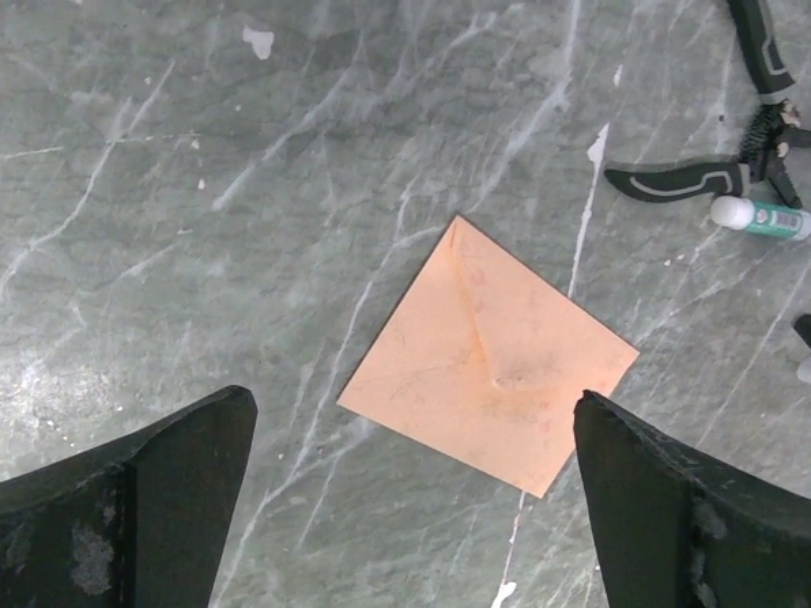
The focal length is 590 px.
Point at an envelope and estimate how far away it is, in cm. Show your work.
Pixel: (486, 357)
Opposite edges: (436, 449), (548, 283)
Apparent size = √((548 - 436)² + (449 - 283)²) = 200 px
Real size ≈ 11.3 cm
Depth = focal length · real size / apparent size = 590 · 11.3 / 200 = 33.3 cm
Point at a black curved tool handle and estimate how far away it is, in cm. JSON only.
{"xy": [719, 177], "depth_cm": 34.3}
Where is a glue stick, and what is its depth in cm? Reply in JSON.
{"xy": [751, 216], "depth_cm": 35.3}
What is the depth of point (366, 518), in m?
0.333
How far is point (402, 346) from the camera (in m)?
0.303
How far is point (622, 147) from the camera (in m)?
0.322
